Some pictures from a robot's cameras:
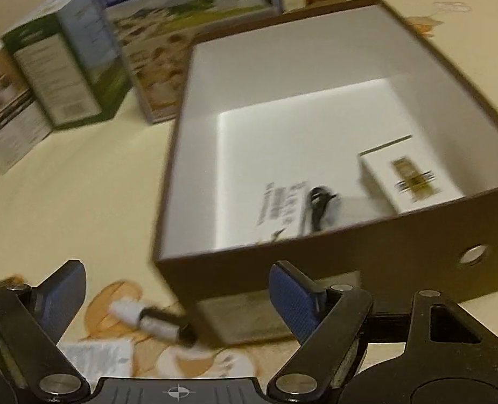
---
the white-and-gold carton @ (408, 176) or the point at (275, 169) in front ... The white-and-gold carton @ (408, 176)
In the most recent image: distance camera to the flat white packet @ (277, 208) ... 14 in
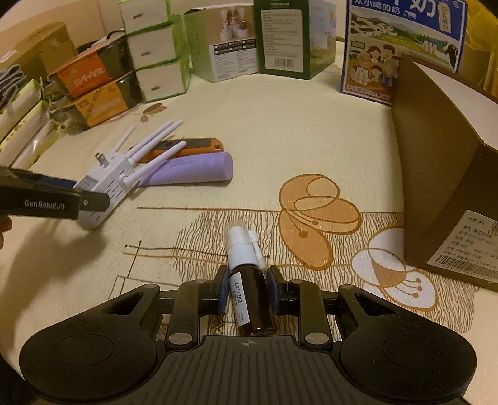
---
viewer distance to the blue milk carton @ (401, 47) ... 10 in
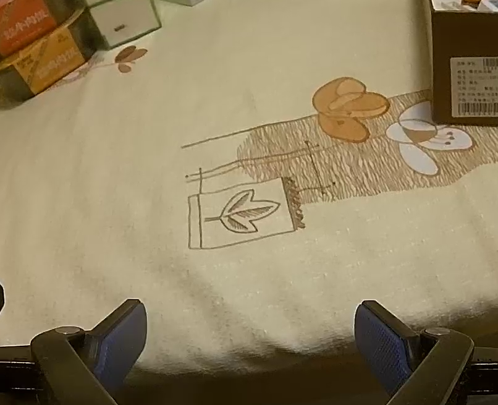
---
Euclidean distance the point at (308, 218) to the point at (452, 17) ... 8 in
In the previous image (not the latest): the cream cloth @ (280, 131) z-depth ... 12 in
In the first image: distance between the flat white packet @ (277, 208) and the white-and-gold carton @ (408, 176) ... 5 in
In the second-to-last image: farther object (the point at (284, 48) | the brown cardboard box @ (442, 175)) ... The point at (284, 48)
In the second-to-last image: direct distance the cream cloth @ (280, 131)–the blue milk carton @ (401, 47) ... 11 in
